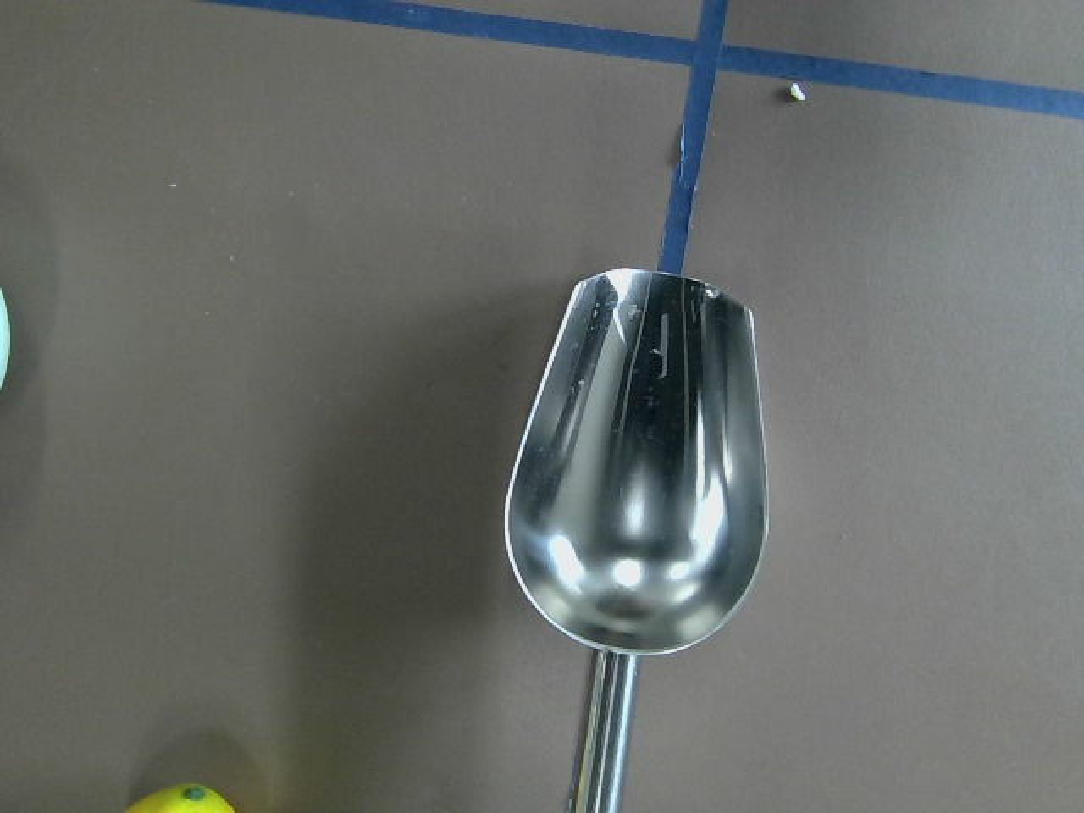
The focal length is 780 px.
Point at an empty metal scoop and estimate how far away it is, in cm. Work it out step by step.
Location: (641, 492)
Edges: (508, 541), (763, 541)
Apparent span = 763 - 508 = 255 px
True span ≈ 9.8 cm
Distance = focal length * true span / apparent span = 780 * 9.8 / 255 = 30.0 cm
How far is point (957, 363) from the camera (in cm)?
31.9
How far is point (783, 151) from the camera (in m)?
0.318
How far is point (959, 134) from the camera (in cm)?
31.3
